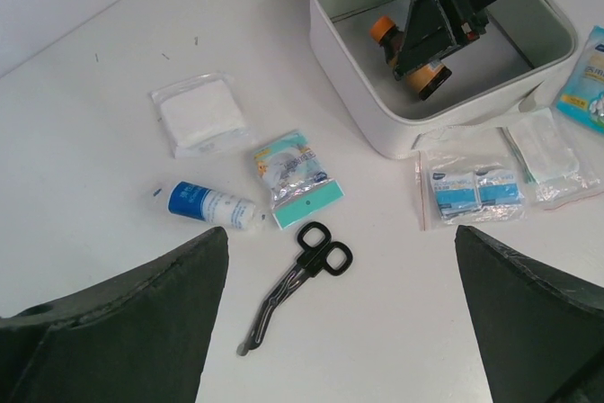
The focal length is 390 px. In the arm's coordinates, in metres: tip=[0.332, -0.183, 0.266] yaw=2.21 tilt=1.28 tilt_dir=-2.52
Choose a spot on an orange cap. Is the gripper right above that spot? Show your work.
Orange cap: at (382, 25)
Going straight down, the gripper lands at: (332, 305)
Error right in the picture ≈ 0.052 m
Error up in the picture ≈ 0.291 m
Picture right, in the arm's axes = (cos(yaw), sin(yaw)) = (cos(2.21), sin(2.21)) = (-0.597, 0.803)
Picture up, in the arm's axes = (-sin(yaw), cos(yaw)) = (-0.803, -0.597)
Move = error right × picture right + error up × picture up = 0.052 × (-0.597, 0.803) + 0.291 × (-0.803, -0.597) = (-0.265, -0.132) m
Goal = tip + move = (0.332, -0.183) + (-0.265, -0.132) = (0.067, -0.315) m
Length of the move = √((-0.265)² + (-0.132)²) = 0.296 m
Lined up (within 0.02 m)? 0.296 ≥ 0.02, so no
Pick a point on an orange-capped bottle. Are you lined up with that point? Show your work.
Orange-capped bottle: at (430, 76)
Going straight down, the gripper lands at: (332, 305)
Error right in the picture ≈ 0.105 m
Error up in the picture ≈ 0.236 m
Picture right, in the arm's axes = (cos(yaw), sin(yaw)) = (cos(2.21), sin(2.21)) = (-0.597, 0.803)
Picture up, in the arm's axes = (-sin(yaw), cos(yaw)) = (-0.803, -0.597)
Move = error right × picture right + error up × picture up = 0.105 × (-0.597, 0.803) + 0.236 × (-0.803, -0.597) = (-0.252, -0.057) m
Goal = tip + move = (0.332, -0.183) + (-0.252, -0.057) = (0.080, -0.240) m
Length of the move = √((-0.252)² + (-0.057)²) = 0.258 m
Lined up (within 0.02 m)? 0.258 ≥ 0.02, so no
